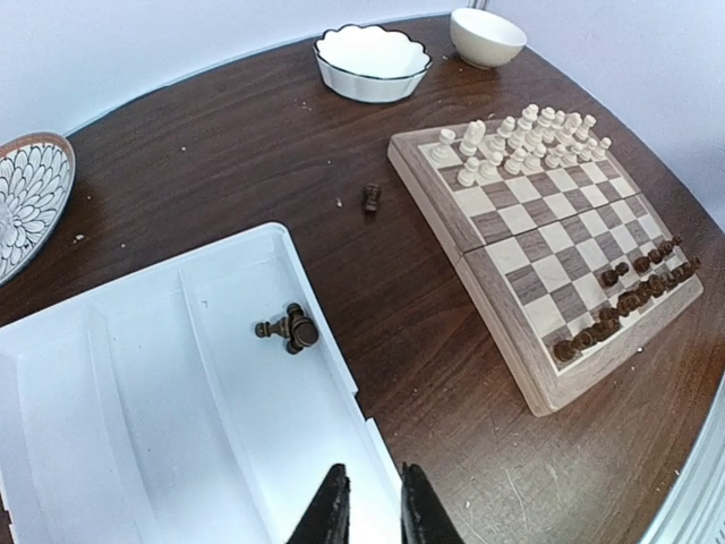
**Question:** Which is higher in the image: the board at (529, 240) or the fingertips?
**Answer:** The board at (529, 240)

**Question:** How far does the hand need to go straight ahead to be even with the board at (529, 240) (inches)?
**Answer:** Around 9.5 in

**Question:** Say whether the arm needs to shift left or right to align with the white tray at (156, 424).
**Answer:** Left

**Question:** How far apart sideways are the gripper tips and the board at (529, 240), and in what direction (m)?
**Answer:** 0.134 m to the right

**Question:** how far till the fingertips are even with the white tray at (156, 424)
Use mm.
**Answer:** Around 100 mm

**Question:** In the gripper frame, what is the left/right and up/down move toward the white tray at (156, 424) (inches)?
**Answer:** 6.0 in to the left, then 3.8 in down

